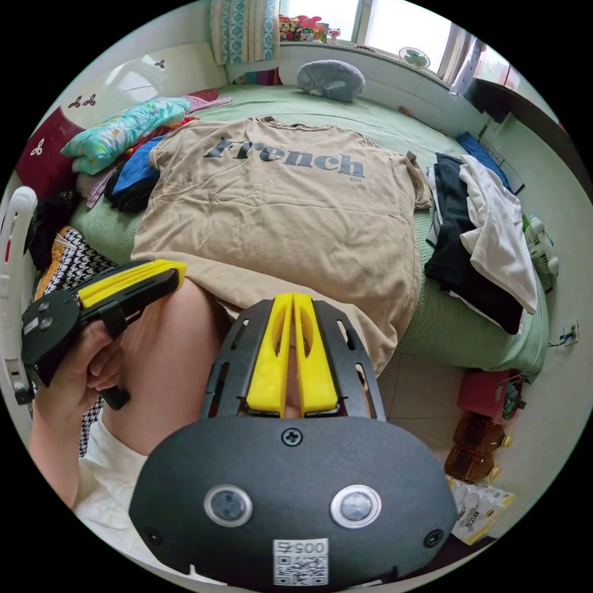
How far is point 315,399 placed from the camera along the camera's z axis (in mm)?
60

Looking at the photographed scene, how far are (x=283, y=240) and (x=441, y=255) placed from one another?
0.824ft

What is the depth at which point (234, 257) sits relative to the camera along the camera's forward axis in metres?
0.274

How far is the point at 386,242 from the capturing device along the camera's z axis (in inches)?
10.45

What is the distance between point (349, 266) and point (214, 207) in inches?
10.79

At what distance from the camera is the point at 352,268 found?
25.9 cm

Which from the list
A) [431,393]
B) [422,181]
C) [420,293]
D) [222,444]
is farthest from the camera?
[431,393]

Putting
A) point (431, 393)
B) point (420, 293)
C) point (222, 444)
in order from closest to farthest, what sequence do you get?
point (222, 444) < point (420, 293) < point (431, 393)

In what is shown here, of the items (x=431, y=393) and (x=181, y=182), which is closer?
(x=181, y=182)

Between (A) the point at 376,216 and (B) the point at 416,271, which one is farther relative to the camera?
(A) the point at 376,216

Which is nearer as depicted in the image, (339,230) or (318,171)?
(339,230)

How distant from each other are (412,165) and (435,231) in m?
0.243

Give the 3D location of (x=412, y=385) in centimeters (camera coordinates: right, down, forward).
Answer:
(53.4, 40.3, 64.5)

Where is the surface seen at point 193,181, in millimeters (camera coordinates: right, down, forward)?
(-234, -264, 315)

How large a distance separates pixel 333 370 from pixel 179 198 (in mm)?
445

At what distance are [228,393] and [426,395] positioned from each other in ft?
3.158

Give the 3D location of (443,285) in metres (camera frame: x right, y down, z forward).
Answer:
(0.239, -0.021, 0.227)

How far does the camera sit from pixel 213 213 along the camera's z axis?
293 mm

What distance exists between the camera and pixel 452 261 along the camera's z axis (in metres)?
0.203

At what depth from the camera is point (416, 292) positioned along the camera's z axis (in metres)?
0.243

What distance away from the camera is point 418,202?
0.290 metres

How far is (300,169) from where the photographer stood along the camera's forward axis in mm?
330

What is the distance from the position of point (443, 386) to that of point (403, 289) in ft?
2.748
